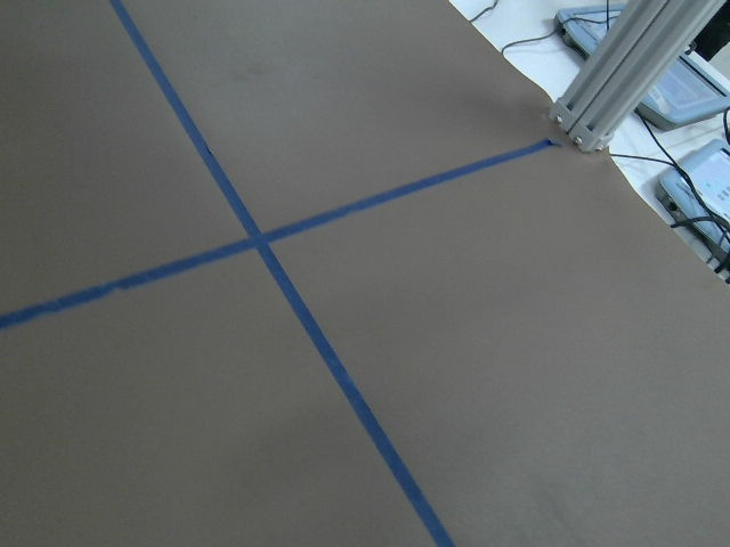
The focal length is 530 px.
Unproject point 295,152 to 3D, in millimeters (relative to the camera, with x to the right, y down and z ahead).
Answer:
(-60, -103, 453)

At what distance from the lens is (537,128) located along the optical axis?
0.572 meters

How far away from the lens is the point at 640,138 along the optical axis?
812 mm

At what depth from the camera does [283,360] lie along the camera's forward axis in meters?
0.344

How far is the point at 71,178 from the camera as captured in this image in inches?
14.83

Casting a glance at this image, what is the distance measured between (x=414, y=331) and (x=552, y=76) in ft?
2.133

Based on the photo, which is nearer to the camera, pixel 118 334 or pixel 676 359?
pixel 118 334

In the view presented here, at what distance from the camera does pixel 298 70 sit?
0.516m

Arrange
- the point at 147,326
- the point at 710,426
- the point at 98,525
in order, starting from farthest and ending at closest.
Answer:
the point at 710,426
the point at 147,326
the point at 98,525

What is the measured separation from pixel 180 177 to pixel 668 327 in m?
0.427

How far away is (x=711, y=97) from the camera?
0.908 m

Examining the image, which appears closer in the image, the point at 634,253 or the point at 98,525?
the point at 98,525

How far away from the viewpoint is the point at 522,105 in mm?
590

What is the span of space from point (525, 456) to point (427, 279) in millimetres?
145

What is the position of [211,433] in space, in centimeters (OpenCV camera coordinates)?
(-9.0, 9.4, 30.7)

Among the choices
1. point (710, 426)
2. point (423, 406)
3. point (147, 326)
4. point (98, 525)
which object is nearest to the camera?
point (98, 525)

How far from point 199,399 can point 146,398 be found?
0.029 metres

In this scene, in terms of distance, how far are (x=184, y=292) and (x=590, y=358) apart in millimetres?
309

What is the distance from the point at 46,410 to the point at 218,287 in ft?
0.402

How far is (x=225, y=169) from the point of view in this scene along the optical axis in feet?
1.381

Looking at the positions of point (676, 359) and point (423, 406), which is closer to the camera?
point (423, 406)

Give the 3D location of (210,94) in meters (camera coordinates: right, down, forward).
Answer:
(-0.137, -0.156, 0.464)

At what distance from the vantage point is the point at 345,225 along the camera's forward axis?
0.423 metres
